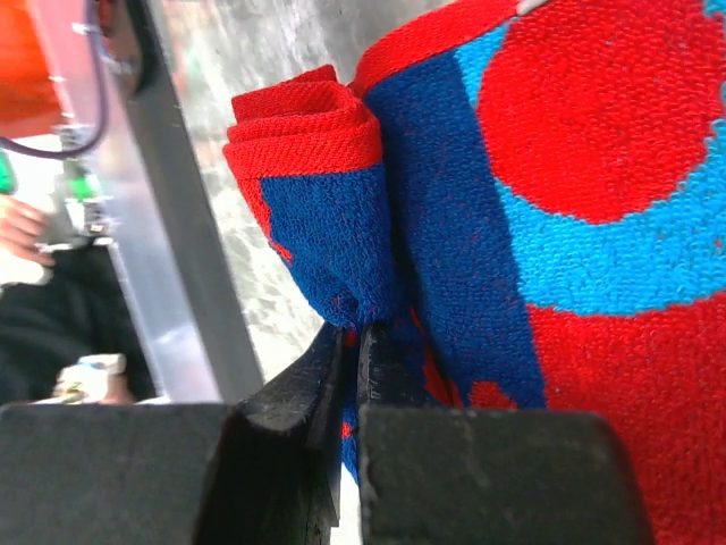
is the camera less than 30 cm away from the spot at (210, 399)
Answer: nope
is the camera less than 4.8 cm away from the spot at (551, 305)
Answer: nope
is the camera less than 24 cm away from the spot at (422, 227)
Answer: yep
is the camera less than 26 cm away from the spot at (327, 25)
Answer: yep
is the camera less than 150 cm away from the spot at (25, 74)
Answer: yep
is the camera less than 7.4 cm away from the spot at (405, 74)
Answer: nope
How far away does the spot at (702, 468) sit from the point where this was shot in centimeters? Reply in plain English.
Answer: I'd estimate 8.9 cm.
